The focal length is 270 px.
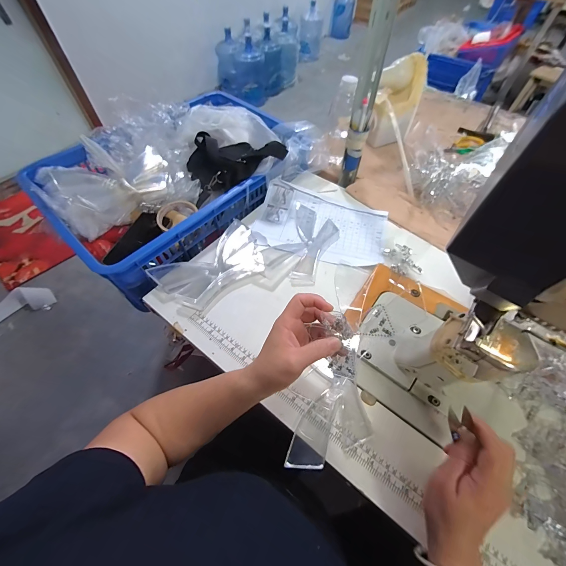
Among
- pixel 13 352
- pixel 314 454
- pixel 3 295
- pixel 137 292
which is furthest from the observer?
pixel 3 295

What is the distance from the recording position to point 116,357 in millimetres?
1136

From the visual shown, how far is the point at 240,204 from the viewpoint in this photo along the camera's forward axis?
0.648 m

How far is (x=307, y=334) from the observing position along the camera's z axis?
1.086 ft

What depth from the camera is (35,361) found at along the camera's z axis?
1133mm

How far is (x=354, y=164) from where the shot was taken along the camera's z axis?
0.650 metres

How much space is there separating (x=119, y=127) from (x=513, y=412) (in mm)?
933

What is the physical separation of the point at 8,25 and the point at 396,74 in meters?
1.732

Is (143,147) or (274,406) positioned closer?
(274,406)

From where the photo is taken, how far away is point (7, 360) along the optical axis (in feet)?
3.681

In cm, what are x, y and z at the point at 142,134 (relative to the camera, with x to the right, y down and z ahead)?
(-33.4, -35.2, 63.8)

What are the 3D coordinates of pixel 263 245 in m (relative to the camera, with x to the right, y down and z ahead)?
(-0.041, -0.080, 0.573)

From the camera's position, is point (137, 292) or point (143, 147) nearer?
point (137, 292)

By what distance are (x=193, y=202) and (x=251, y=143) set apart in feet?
0.763

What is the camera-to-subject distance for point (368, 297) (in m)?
0.490

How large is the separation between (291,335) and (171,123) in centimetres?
59.2

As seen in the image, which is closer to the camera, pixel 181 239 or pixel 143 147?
pixel 181 239

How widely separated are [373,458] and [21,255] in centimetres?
185.7

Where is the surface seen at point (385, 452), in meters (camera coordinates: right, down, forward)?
(0.148, 0.244, 0.386)

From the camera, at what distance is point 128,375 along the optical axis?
1107 millimetres

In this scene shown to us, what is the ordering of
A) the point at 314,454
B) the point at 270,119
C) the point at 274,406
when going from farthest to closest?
the point at 270,119 > the point at 274,406 > the point at 314,454

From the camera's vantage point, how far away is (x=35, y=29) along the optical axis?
1319 mm

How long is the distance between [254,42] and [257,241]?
2.185 metres
